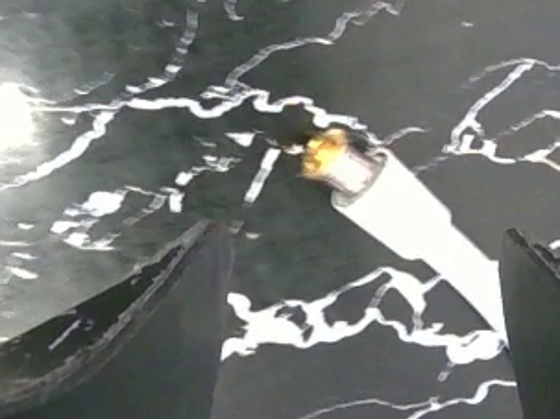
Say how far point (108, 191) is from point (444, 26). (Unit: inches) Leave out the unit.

4.4

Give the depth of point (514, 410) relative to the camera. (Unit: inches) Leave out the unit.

10.2

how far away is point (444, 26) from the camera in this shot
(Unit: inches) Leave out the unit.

8.6

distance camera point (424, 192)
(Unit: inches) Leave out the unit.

9.0

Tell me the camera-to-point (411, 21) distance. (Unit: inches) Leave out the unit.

8.5

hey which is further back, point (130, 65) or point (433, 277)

point (433, 277)

